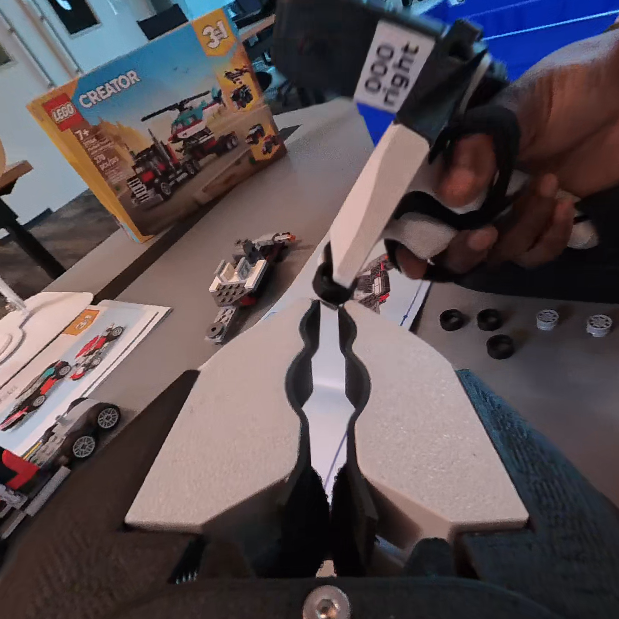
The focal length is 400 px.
Input: Report the depth value at the spot at (x=58, y=26). Answer in cm. No need to be exact. Return JSON.
Output: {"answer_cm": 432}
Input: What's the distance to the spot at (x=439, y=541) from the camera position? Answer in cm. No need to be exact. Return JSON.
Output: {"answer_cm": 6}
Input: Am I right that the spot at (x=105, y=375) is closer to the camera than the spot at (x=333, y=586), or not? Return JSON.
Output: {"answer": false}
Input: What's the depth of the spot at (x=261, y=315) in this frame? Answer in cm. No need to be exact. Return JSON.
Output: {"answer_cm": 35}
Input: Assess if the spot at (x=259, y=504) is at a larger distance from the camera than the spot at (x=258, y=116). Return JSON.
Output: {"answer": false}
Input: what is distance between the spot at (x=258, y=116) and the spot at (x=261, y=315)
Answer in cm. No need to be exact. Return JSON.
Output: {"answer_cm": 38}
